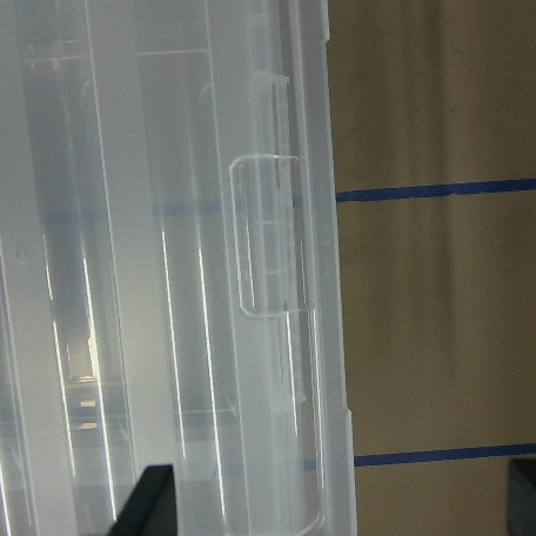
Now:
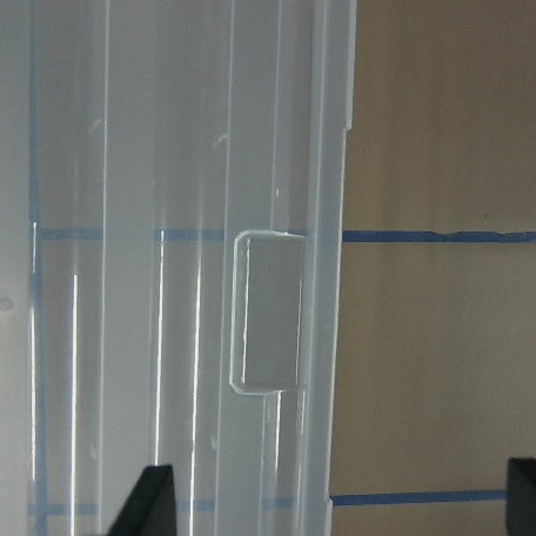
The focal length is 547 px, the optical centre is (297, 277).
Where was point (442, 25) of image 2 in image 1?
out of view
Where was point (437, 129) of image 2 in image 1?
out of view
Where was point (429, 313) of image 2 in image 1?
out of view
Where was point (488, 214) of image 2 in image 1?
out of view
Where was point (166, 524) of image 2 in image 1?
on the gripper
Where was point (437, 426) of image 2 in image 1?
out of view
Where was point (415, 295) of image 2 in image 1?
out of view
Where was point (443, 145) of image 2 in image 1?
out of view
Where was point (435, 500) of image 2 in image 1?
out of view
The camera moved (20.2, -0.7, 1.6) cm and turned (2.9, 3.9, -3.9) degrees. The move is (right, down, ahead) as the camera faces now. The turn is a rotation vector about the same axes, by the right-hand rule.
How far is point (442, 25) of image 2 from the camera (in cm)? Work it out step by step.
Same point in image 1: out of view, so can't triangulate
Estimated depth ≈ 46.5 cm
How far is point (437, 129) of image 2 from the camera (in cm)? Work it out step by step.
Same point in image 1: out of view, so can't triangulate
Estimated depth ≈ 47.4 cm
